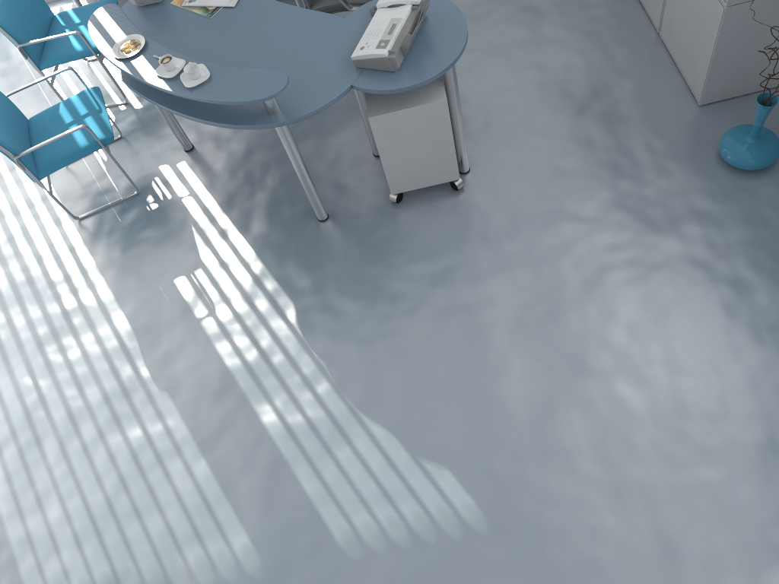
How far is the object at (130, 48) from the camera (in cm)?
302.4
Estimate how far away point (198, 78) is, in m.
2.818
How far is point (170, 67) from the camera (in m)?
2.880
